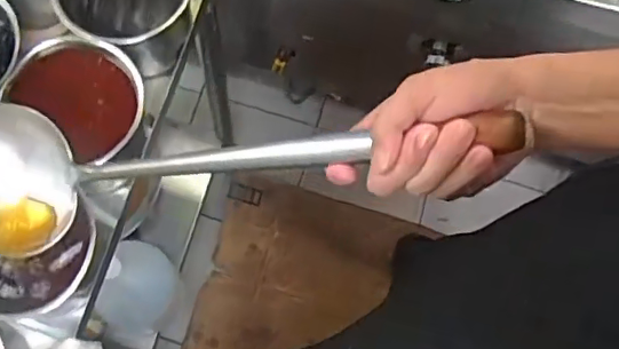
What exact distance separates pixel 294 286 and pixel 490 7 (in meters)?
0.863

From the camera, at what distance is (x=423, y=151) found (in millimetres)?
422

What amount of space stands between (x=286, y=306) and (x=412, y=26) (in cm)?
77.8

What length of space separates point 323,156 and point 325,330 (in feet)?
3.832

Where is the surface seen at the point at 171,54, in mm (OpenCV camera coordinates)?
(-171, -147, 795)

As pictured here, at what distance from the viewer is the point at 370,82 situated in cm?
121.7

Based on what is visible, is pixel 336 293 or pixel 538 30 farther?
pixel 336 293

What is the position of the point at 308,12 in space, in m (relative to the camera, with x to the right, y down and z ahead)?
(-0.004, -0.261, 1.070)

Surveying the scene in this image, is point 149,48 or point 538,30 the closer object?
point 149,48

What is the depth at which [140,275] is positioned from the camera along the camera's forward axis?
1.008 meters

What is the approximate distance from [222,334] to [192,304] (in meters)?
0.097

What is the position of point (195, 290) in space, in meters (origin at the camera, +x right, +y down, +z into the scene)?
(-0.265, 0.267, 1.458)

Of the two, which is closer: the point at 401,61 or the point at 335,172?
the point at 335,172

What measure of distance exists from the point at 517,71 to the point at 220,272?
3.758 feet

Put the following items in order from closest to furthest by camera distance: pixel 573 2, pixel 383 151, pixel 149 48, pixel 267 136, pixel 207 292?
pixel 383 151
pixel 149 48
pixel 573 2
pixel 207 292
pixel 267 136

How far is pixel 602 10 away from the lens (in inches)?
34.27

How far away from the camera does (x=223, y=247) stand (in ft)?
4.973

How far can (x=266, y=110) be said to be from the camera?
1.664 m

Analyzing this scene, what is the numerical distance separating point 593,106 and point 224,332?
115.4cm

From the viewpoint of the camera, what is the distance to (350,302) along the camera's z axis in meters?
1.587

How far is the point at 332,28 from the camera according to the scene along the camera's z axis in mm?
1091

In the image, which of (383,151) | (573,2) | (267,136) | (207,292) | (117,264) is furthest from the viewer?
(267,136)

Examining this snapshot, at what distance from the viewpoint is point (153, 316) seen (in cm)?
111.1
